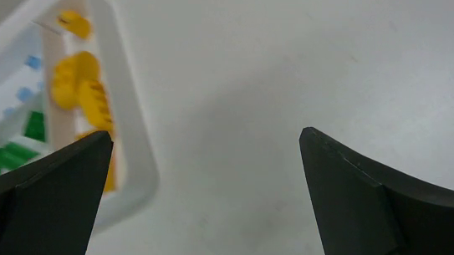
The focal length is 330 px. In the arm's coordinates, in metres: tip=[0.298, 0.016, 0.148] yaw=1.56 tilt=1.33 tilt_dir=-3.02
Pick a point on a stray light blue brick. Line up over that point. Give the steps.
Stray light blue brick: at (20, 94)
Going straight down, the gripper lands at: (291, 177)
Gap right in the image ≈ -0.347 m
Gap up in the image ≈ 0.135 m
Image right, in the arm's axes = (cos(yaw), sin(yaw)) = (cos(1.56), sin(1.56)) = (0.011, 1.000)
Image up, in the arm's axes = (-sin(yaw), cos(yaw)) = (-1.000, 0.011)
Move = gap right * image right + gap up * image up = -0.347 * (0.011, 1.000) + 0.135 * (-1.000, 0.011) = (-0.139, -0.346) m
Target = tip + move = (0.298, 0.016) + (-0.139, -0.346) = (0.159, -0.330) m
Length of the move = sqrt((-0.139)^2 + (-0.346)^2) = 0.373 m
Lined up before the move (within 0.02 m)? 0.373 >= 0.02, so no
